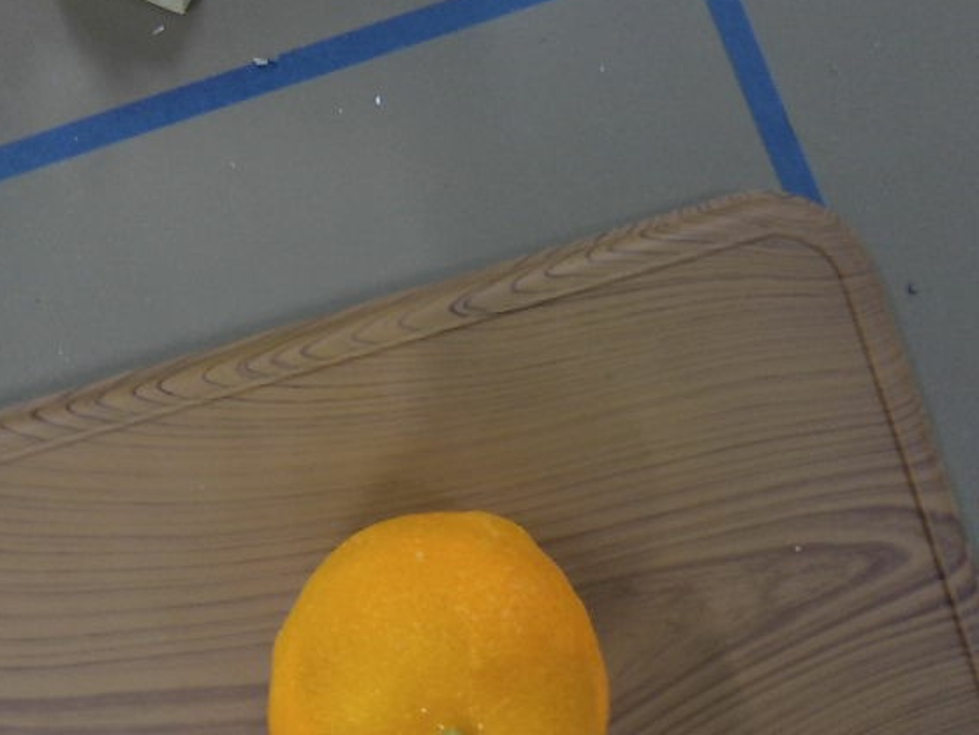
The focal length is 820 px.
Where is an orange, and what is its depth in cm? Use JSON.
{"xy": [437, 624], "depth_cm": 15.5}
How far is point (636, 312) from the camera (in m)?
0.22
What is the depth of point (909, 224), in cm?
23.4
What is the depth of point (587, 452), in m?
0.21
